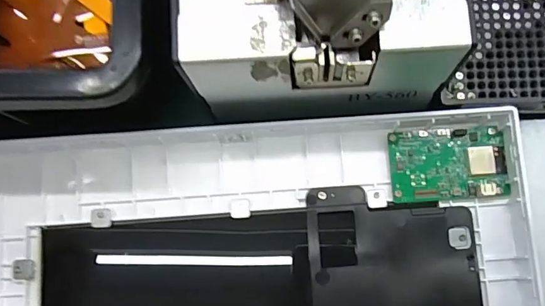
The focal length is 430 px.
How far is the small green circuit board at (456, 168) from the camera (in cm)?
23.4
